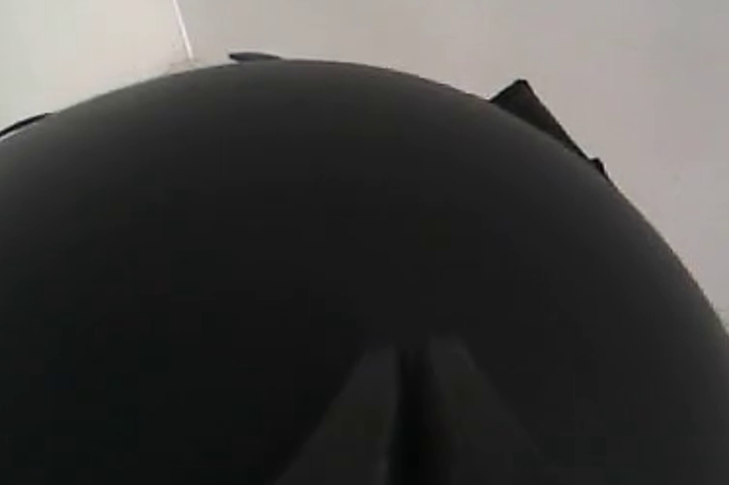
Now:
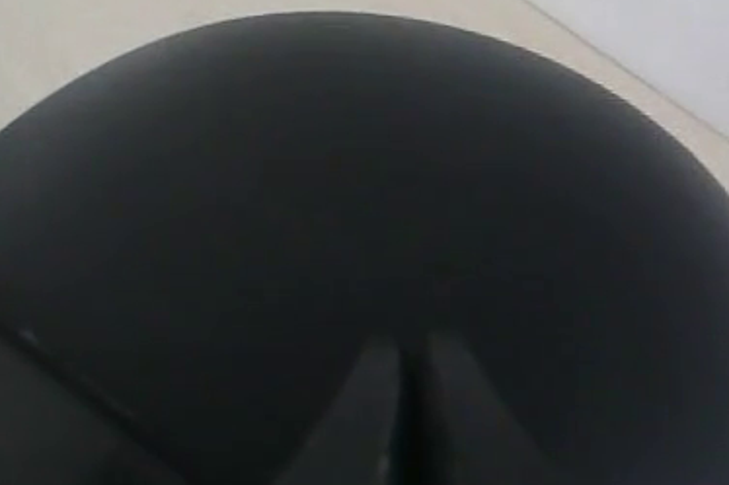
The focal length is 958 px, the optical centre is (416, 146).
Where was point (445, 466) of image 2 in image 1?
on the gripper
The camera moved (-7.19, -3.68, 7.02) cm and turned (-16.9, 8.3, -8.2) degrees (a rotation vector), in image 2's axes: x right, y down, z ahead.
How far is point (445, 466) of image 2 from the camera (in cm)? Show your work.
Match in image 1: it moves with the camera, so can't triangulate
Estimated depth ≈ 8.6 cm
